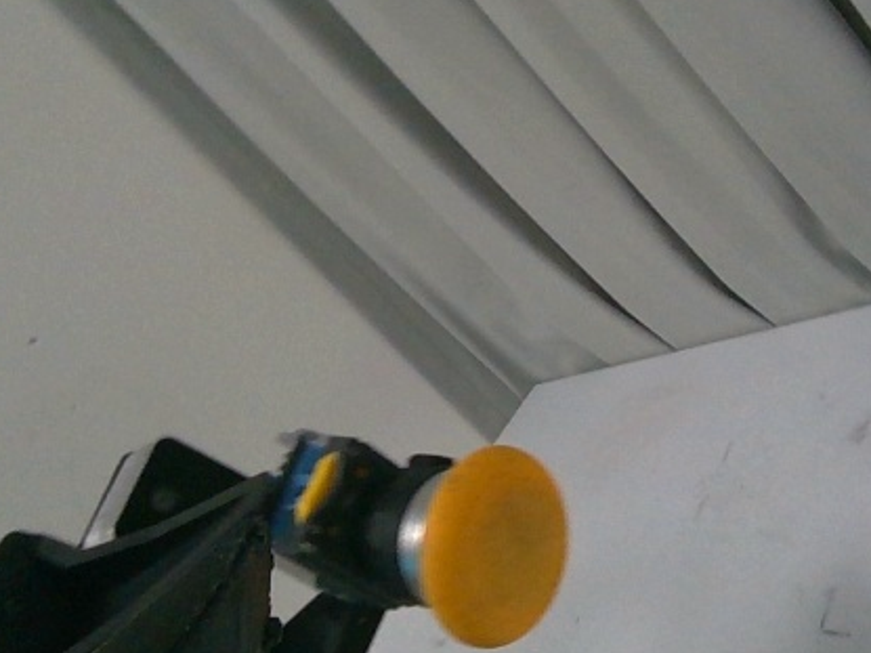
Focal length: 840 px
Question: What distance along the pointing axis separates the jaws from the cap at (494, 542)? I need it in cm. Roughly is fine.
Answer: 5

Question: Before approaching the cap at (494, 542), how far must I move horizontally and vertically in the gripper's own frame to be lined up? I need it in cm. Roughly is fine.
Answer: 1 left / 5 down

